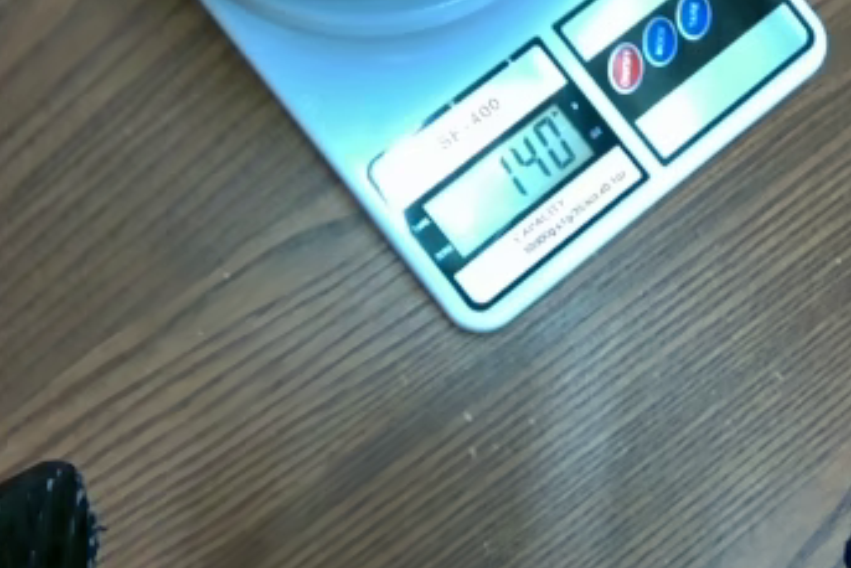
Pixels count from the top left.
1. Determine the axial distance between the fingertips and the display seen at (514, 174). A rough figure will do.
Looks like 16 centimetres.
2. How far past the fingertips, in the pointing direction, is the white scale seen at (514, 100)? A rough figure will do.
17 centimetres more.
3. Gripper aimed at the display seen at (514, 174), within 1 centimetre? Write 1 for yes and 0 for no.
0
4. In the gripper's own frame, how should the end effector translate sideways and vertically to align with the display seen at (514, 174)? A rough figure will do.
It's 1 centimetre to the right and 2 centimetres down.
